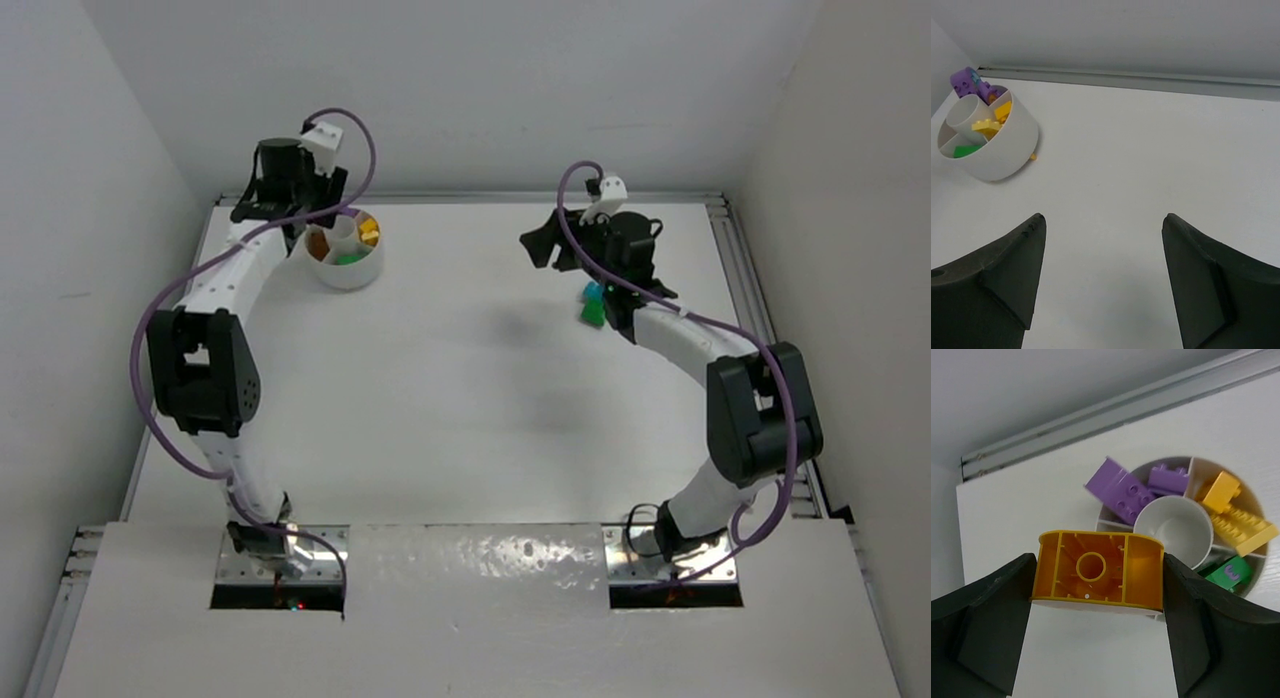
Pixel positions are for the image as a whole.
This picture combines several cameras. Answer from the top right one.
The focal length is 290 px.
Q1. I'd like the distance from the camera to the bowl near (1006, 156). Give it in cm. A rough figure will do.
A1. 44

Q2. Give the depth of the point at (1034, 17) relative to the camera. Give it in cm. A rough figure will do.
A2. 56

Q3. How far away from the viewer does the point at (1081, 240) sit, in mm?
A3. 387

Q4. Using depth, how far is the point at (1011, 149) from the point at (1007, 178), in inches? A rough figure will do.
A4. 3

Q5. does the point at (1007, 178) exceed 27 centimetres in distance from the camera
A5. Yes.

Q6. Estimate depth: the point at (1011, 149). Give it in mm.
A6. 446

